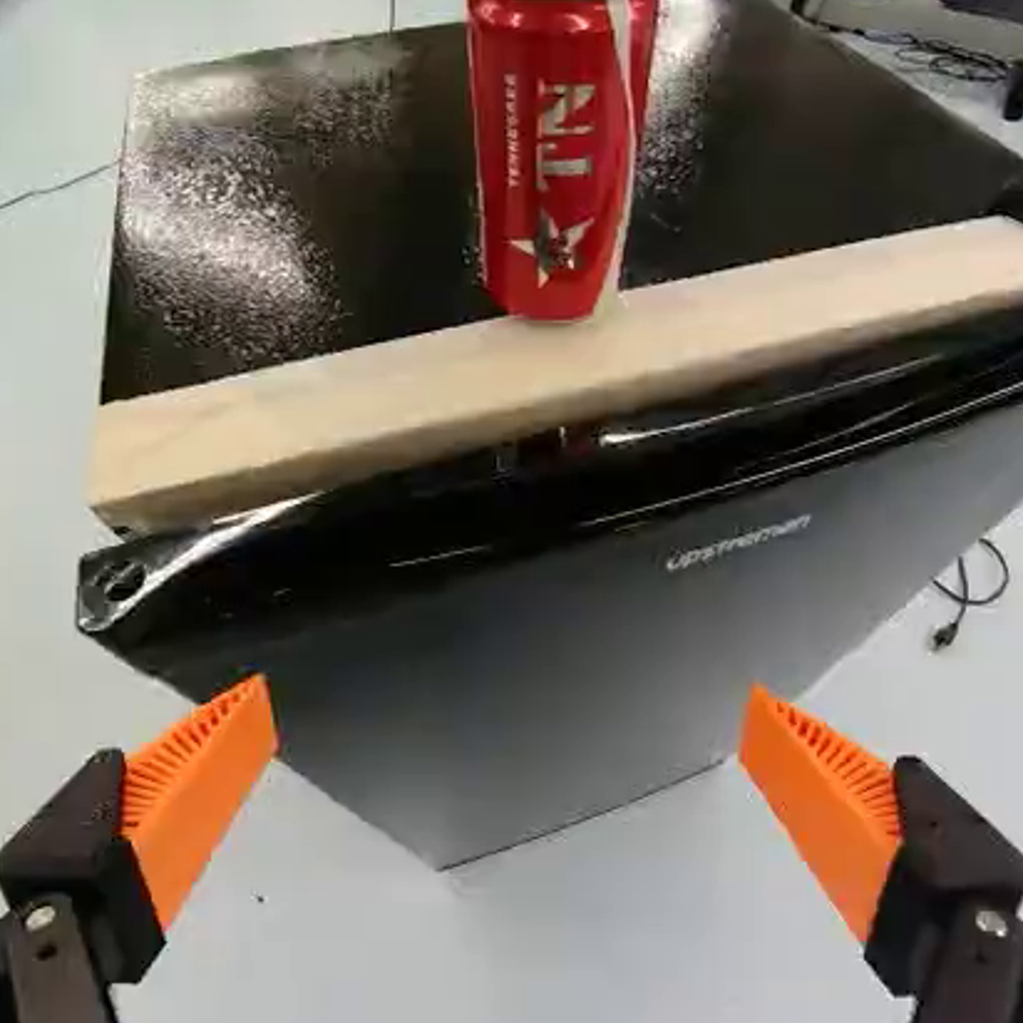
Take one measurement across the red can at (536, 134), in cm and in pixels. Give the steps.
Actual span ≈ 5.3 cm
Endpoints: (475, 134), (639, 134)
Apparent span = 639 - 475 = 164 px
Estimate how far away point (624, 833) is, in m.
0.85
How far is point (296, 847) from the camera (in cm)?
83.3
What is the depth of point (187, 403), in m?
0.23
